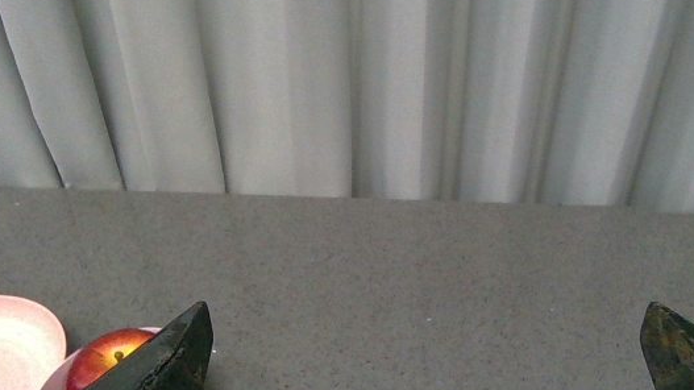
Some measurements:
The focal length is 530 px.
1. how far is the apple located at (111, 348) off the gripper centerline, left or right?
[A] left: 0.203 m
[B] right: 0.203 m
[A] left: 0.203 m
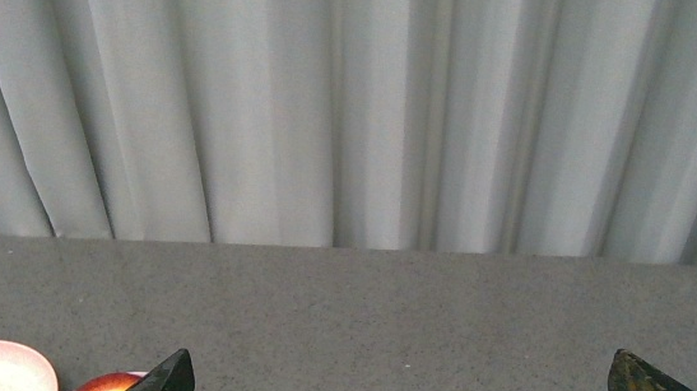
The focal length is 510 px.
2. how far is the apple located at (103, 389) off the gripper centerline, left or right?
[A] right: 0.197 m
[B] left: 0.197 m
[B] left: 0.197 m
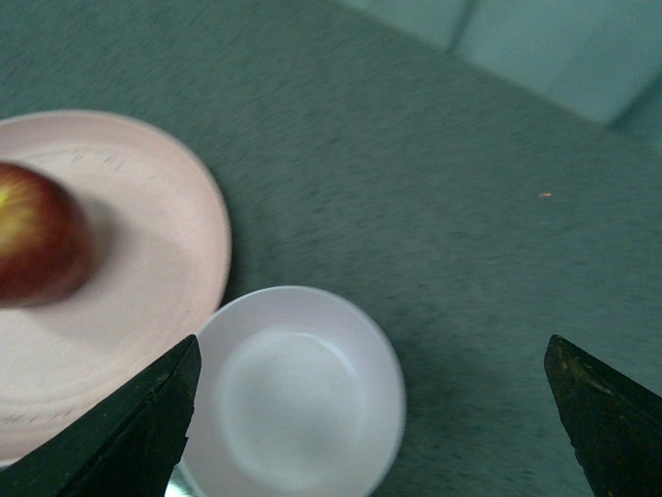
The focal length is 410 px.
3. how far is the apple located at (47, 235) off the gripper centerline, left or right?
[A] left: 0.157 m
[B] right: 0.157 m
[A] left: 0.157 m
